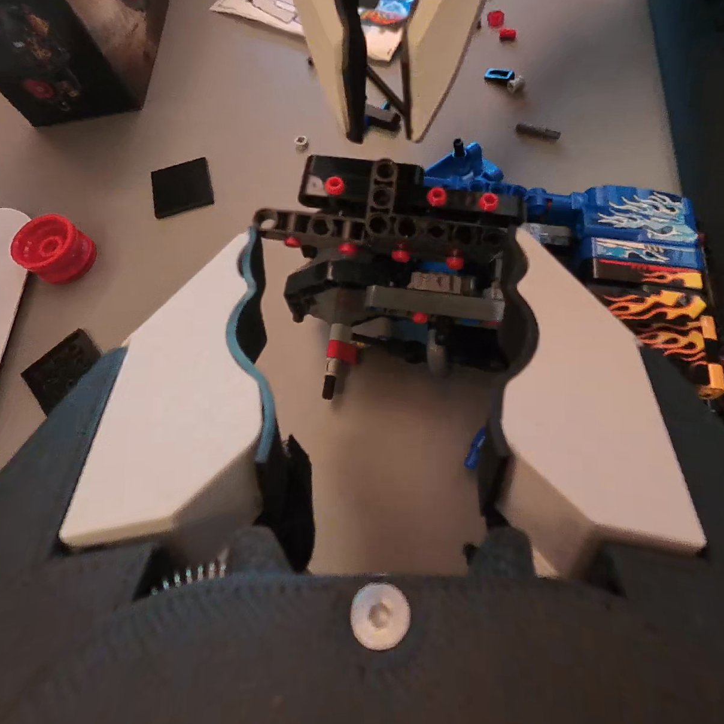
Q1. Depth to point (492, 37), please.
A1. ~267 mm.

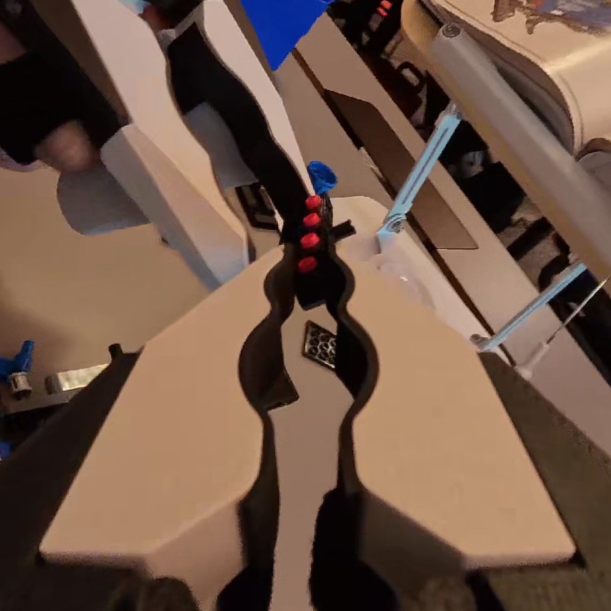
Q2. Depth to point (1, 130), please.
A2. ~159 mm.

